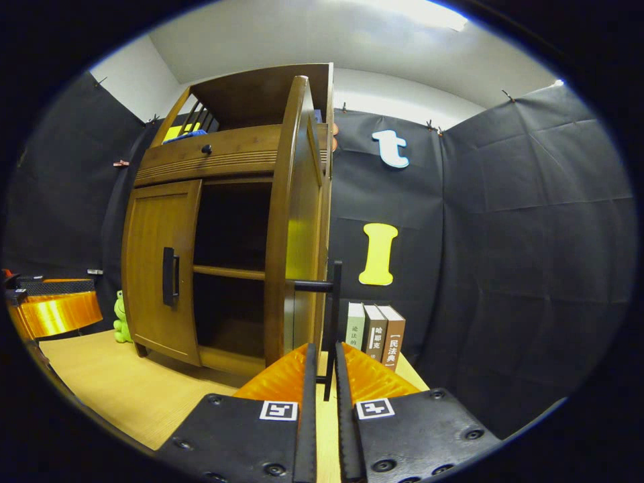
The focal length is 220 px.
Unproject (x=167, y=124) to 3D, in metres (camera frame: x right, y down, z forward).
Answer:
(-0.551, -0.483, 0.511)

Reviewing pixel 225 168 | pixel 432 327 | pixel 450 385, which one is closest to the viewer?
pixel 225 168

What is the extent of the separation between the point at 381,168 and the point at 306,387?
1.10 metres

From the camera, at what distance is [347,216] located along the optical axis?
3.238 feet

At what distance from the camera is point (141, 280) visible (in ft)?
1.33

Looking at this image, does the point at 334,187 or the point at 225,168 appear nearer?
the point at 225,168

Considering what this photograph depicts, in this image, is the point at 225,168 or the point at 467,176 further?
the point at 467,176

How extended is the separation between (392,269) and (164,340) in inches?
37.81

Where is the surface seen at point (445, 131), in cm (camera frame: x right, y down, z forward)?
(76.1, -77.8, 101.0)

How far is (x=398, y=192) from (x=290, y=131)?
36.19 inches

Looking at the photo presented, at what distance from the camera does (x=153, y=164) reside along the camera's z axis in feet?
1.44

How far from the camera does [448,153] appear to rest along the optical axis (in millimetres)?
987

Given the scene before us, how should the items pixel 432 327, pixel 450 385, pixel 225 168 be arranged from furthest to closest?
1. pixel 432 327
2. pixel 450 385
3. pixel 225 168

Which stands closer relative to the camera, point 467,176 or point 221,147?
point 221,147

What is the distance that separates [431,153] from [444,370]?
1310mm

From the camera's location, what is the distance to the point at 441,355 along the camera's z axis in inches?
31.56

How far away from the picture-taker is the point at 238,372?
39.5cm

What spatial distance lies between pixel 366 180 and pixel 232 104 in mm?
781

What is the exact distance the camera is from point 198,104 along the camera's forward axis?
679mm

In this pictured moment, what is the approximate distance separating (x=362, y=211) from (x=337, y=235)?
0.17m

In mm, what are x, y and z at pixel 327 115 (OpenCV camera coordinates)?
(15, -353, 450)

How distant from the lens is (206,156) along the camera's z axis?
43.2 cm

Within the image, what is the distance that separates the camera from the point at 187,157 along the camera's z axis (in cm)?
43.5
